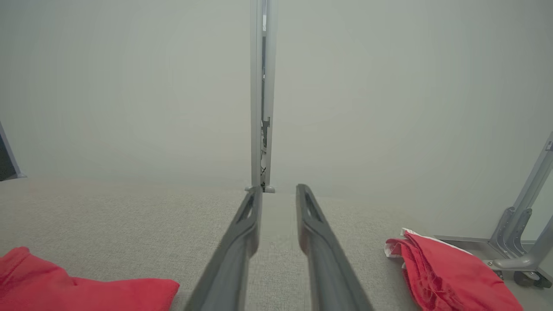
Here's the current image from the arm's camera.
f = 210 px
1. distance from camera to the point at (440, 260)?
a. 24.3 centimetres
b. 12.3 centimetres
a
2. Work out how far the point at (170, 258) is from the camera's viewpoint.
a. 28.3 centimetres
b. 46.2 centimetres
a
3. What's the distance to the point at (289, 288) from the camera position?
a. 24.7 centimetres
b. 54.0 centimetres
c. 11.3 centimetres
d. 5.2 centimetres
a
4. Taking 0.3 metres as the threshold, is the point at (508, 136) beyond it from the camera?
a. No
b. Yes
b
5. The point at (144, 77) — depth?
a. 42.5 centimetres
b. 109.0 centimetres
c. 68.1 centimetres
c
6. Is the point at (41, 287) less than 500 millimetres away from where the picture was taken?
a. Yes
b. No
a
